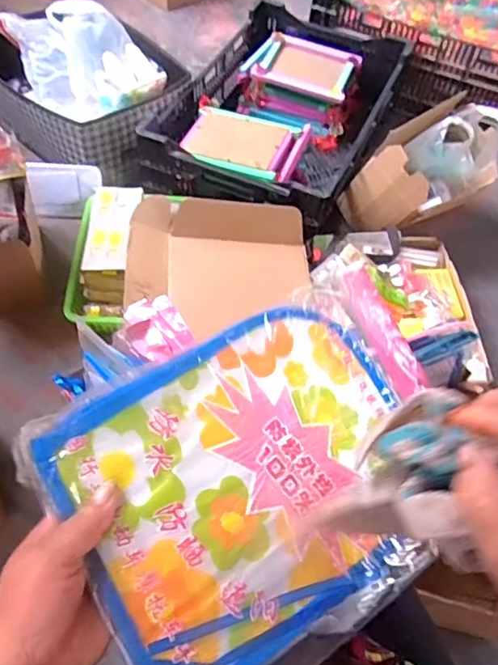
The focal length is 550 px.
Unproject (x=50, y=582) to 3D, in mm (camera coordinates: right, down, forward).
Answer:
(-107, 134, 287)

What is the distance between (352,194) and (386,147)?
131 millimetres

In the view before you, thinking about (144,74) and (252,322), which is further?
(144,74)

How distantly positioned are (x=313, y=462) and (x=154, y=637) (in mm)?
157

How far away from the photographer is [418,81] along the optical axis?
55.66 inches

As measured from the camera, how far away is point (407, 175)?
1.055m

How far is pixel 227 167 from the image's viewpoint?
3.510 ft

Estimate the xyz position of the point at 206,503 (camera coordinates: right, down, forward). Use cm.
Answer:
(-2.8, 11.2, 35.4)

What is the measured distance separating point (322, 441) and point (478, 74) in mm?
1278

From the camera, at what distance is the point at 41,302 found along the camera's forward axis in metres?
1.009

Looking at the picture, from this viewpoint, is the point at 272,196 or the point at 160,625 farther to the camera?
the point at 272,196

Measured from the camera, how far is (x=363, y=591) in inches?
14.80

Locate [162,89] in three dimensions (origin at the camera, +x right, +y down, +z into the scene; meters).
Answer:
(-0.185, -0.517, 1.204)

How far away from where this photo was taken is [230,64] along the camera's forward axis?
54.14 inches

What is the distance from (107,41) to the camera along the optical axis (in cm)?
124.8

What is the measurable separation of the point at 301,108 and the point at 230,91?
0.192 m

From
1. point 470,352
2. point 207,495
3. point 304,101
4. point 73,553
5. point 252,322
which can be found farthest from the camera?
point 304,101

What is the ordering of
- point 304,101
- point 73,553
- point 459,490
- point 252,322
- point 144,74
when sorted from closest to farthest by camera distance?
point 459,490 < point 73,553 < point 252,322 < point 144,74 < point 304,101

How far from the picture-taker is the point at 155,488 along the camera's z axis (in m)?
0.347

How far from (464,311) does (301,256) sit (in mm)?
320

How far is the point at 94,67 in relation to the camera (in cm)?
122.7

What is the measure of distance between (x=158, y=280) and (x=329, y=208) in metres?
0.343
